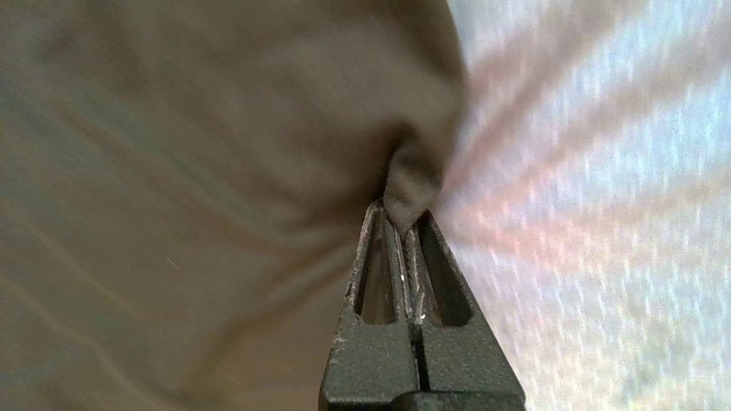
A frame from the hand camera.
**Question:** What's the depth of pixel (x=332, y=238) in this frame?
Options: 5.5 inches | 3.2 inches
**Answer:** 5.5 inches

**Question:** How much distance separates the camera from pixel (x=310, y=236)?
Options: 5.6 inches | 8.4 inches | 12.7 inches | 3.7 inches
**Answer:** 5.6 inches

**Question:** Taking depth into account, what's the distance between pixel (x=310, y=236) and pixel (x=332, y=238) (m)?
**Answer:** 0.009 metres

